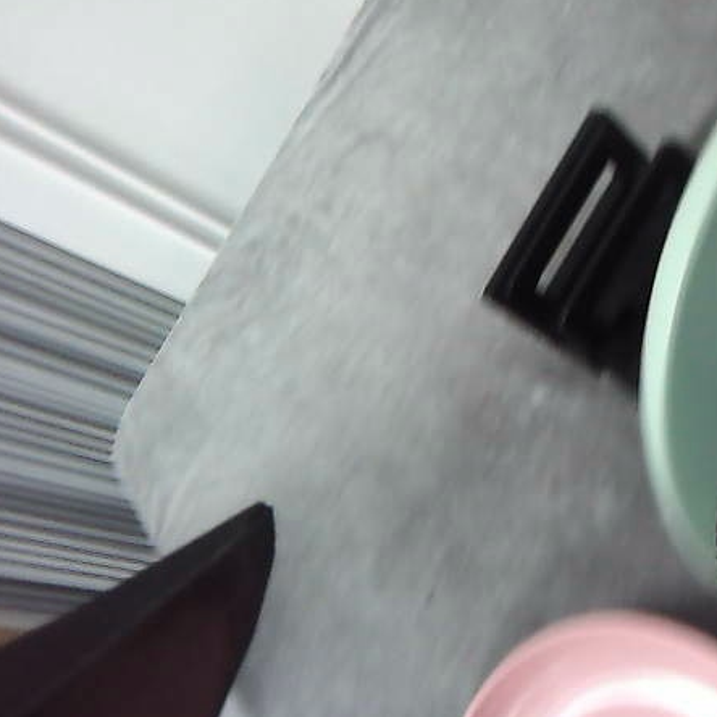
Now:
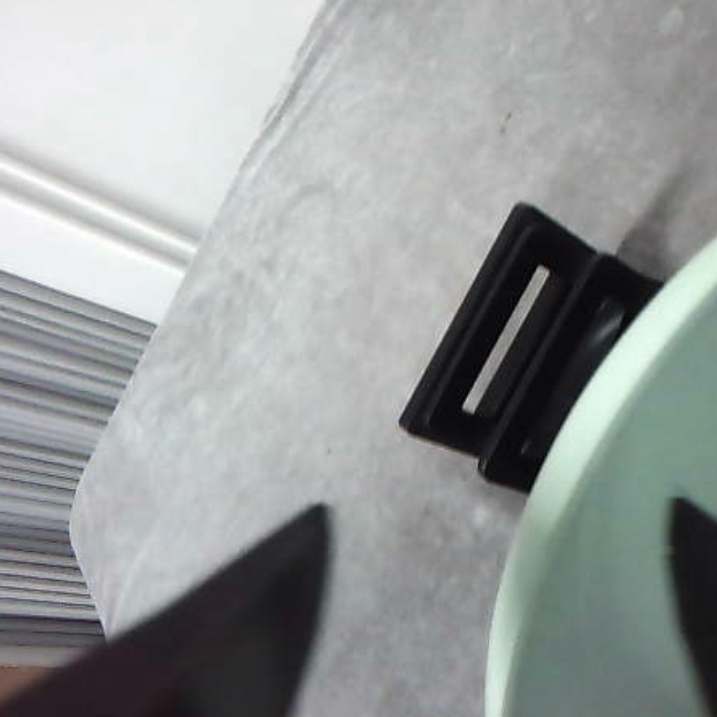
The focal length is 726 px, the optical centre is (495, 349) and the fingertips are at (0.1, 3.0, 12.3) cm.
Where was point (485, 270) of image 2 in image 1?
[564, 165]
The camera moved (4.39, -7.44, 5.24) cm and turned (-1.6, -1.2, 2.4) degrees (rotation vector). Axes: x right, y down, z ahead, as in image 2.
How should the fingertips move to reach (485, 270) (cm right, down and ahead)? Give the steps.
Match in image 1: (564, 165)
Lens distortion: small
Without the rotation = (564, 165) rotated by (1.6, 1.2, -2.4) degrees = (572, 140)
Disparity in y = 140 - 270 = -130 px
Pixels from centre = 140 - 349 = -209 px
Depth = (focal length * move down - pixels from centre * move ahead) / disparity = (726 * (-7.44) - (-209) * 5.24) / (-130) = (-5401.44 - (-1095.16)) / (-130) = -4306.28 / (-130) = 33.1 cm
Right of the camera = (x - centre x) * depth / focal length = (485 - 495) * 33.1 / 726 = -0.5 cm
Down from the camera = (y - centre y) * depth / focal length = (270 - 349) * 33.1 / 726 = -3.6 cm
From the fingertips = (right, down, depth) - fingertips = (-0.5, -3.6, 33.1) - (0.1, 3.0, 12.3) = (-0.6, -6.6, 20.8) cm
Between the fingers? no
